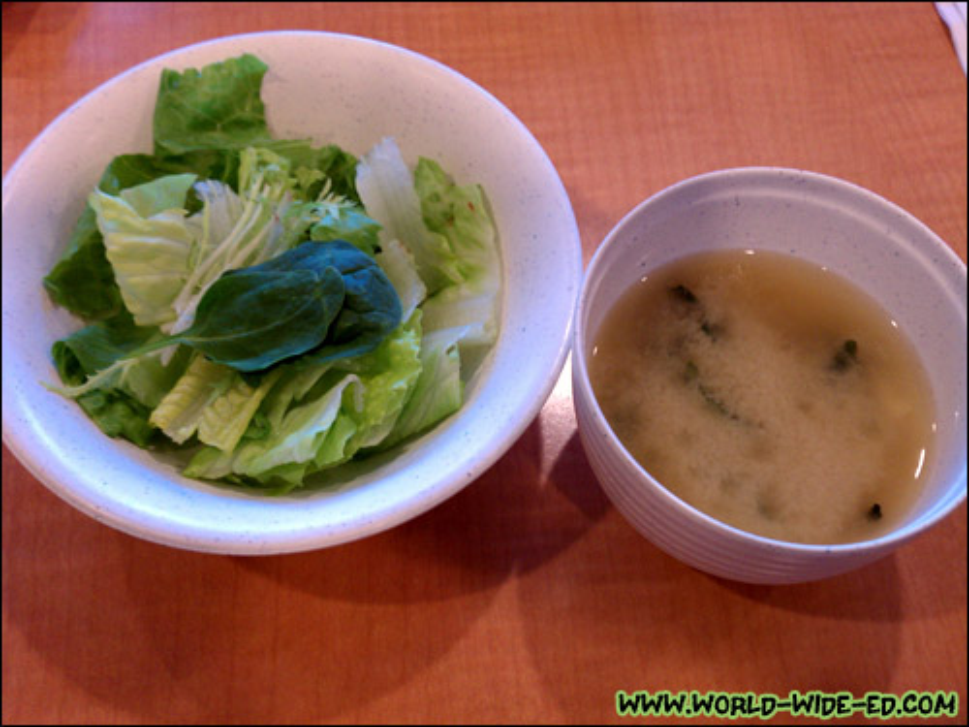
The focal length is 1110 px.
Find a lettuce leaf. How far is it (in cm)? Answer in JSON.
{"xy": [469, 254], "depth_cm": 30.7}
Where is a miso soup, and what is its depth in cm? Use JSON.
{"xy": [768, 394], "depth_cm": 29.1}
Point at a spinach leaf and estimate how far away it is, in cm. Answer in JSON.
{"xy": [293, 309], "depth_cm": 26.9}
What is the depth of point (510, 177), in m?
0.30
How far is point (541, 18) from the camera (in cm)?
39.6
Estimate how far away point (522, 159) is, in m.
0.30
